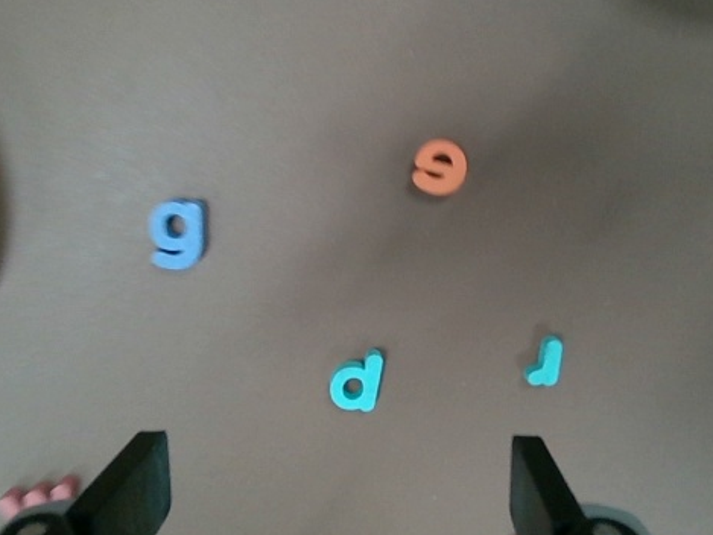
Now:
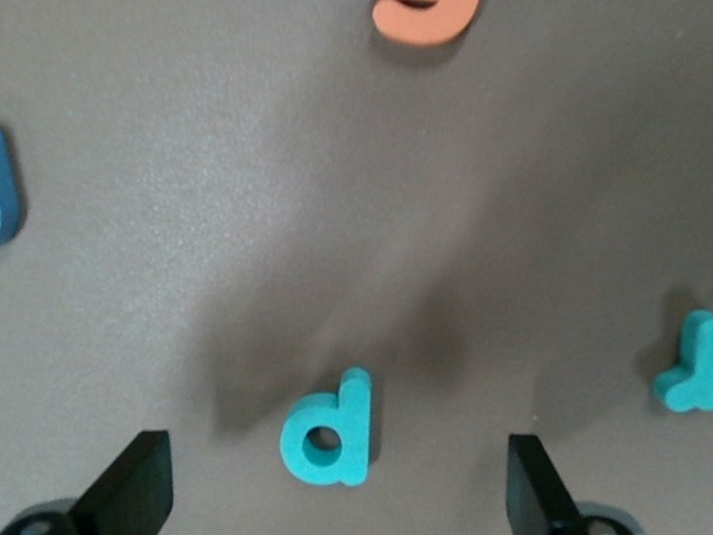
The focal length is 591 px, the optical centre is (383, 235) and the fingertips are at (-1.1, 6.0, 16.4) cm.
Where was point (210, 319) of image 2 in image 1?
[300, 314]
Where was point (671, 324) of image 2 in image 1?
[535, 340]
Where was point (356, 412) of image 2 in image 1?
[373, 372]
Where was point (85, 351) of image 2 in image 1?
[228, 325]
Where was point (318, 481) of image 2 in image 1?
[347, 407]
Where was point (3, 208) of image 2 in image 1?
[201, 246]
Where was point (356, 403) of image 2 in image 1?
[374, 367]
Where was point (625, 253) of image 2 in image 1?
[517, 303]
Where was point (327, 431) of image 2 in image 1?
[357, 380]
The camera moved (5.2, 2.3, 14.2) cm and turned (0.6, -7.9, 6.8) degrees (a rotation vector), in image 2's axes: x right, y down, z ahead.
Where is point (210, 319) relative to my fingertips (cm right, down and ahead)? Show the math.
In image 1: (300, 314)
Lens distortion: small
Corrected for the turn = (300, 314) rotated by (-0.6, 7.9, -6.8) degrees = (392, 324)
Disparity in x = 392 - 210 = 182 px
Pixels from centre = 392 - 383 = 9 px
Depth = (focal length × move right - pixels from centre × move ahead) / disparity = (591 × 5.2 - 9 × 14.2) / 182 = (3073.2 - 127.8) / 182 = 2945.4 / 182 = 16.2 cm
Right of the camera = (x - centre x) × depth / focal length = (210 - 383) × 16.2 / 591 = -4.7 cm
Down from the camera = (y - centre y) × depth / focal length = (319 - 235) × 16.2 / 591 = 2.3 cm
Offset = (right, down, depth) - fingertips = (-4.7, 2.3, 16.2) - (-1.1, 6.0, 16.4) = (-3.6, -3.7, -0.2) cm
Between the fingers? no
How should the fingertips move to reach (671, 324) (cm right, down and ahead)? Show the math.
In image 1: (535, 340)
Lens distortion: small, but the point shifts too little to triangulate reliably
Depth ≈ 15.8 cm
Right of the camera = (x - centre x) × depth / focal length = (671 - 383) × 15.8 / 591 = 7.7 cm
Down from the camera = (y - centre y) × depth / focal length = (324 - 235) × 15.8 / 591 = 2.4 cm
Offset = (right, down, depth) - fingertips = (7.7, 2.4, 15.8) - (-1.1, 6.0, 16.4) = (8.8, -3.6, -0.6) cm
Between the fingers? no
